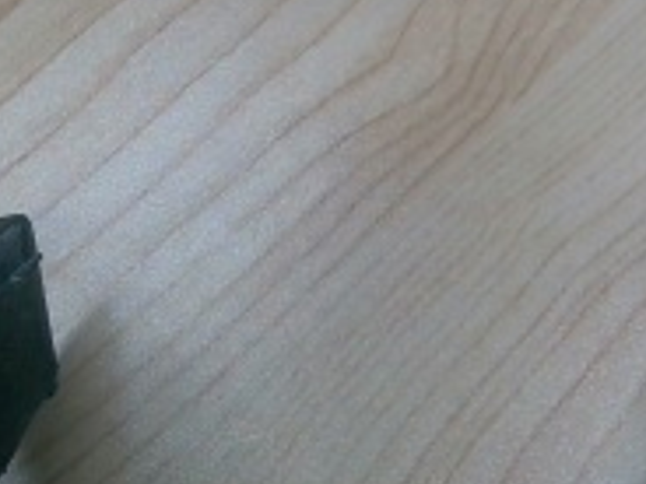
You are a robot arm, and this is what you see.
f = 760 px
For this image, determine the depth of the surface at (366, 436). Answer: Approx. 9.3 centimeters
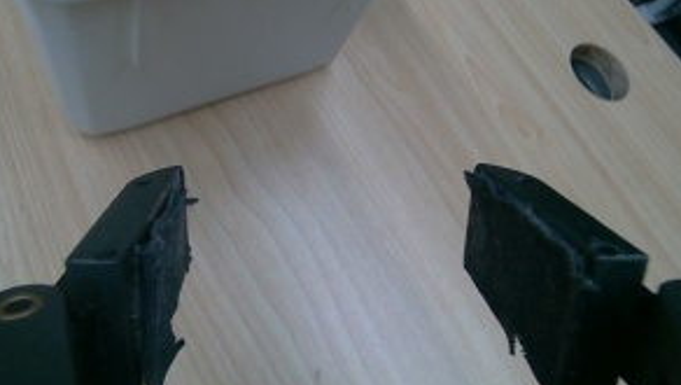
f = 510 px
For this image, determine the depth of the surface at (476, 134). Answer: Approx. 32.8 centimeters
